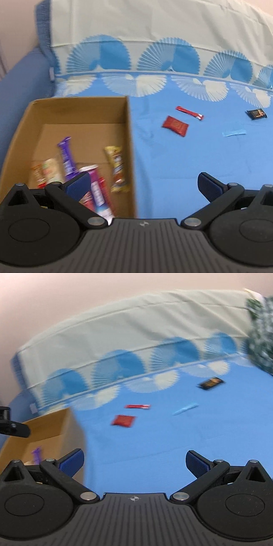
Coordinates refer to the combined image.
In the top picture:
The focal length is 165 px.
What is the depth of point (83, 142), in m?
0.427
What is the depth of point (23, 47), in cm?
64.7
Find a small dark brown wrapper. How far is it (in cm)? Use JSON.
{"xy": [256, 114], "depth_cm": 58.4}
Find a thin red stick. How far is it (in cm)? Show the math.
Pixel: (190, 112)
Endpoints: (176, 106), (203, 118)
Apparent size = √((203 − 176)² + (118 − 106)²) = 30 px
True size ≈ 10.6 cm
Depth = focal length × true size / apparent size = 165 × 10.6 / 30 = 58.3 cm
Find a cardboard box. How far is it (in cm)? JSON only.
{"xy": [129, 140], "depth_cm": 35.1}
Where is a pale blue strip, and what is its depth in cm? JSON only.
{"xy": [233, 132], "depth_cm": 52.9}
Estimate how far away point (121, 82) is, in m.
0.640
